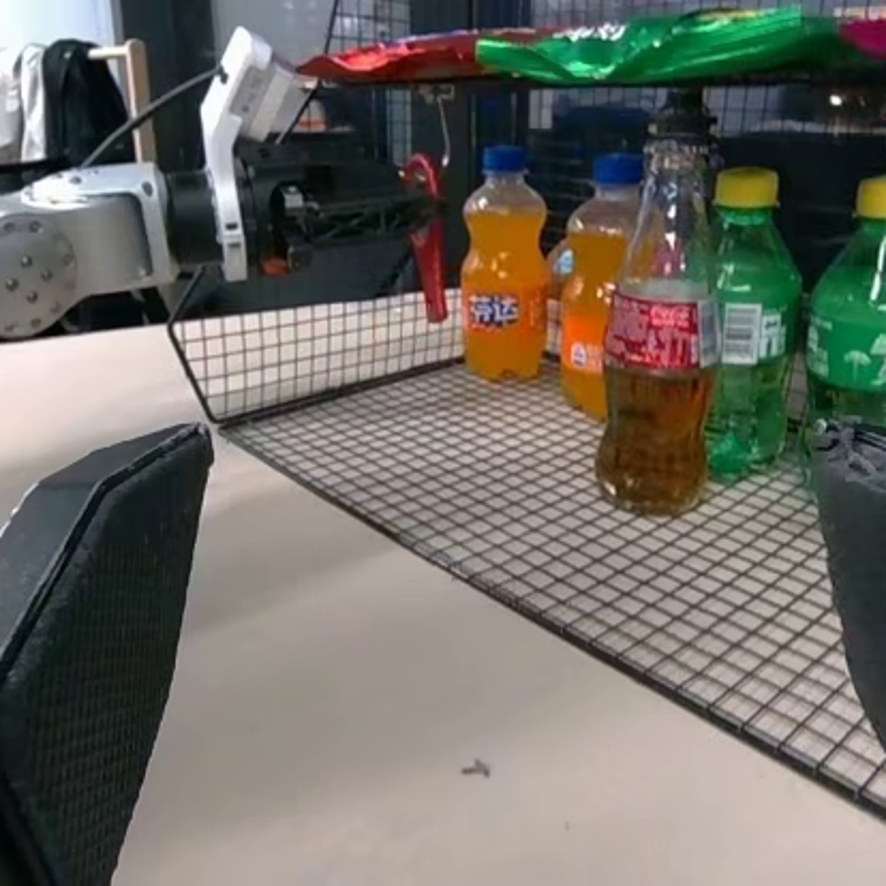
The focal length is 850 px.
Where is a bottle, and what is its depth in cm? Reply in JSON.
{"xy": [760, 281], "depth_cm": 40.7}
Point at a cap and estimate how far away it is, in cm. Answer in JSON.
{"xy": [884, 195], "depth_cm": 36.9}
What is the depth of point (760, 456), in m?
0.435
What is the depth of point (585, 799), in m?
0.249
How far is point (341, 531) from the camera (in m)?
0.400
